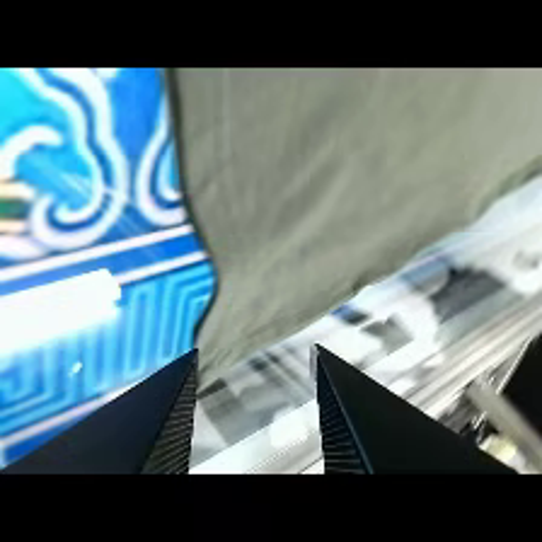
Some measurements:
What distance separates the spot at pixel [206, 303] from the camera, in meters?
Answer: ~0.277 meters.
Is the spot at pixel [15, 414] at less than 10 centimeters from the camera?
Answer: No.
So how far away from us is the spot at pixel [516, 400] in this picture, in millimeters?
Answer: ~694 millimeters.
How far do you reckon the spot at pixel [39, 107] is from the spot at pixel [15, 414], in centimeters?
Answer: ~13.0 centimeters.
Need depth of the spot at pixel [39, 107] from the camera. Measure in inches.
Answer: ~6.7 inches.
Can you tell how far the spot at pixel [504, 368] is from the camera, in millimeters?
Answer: ~656 millimeters.
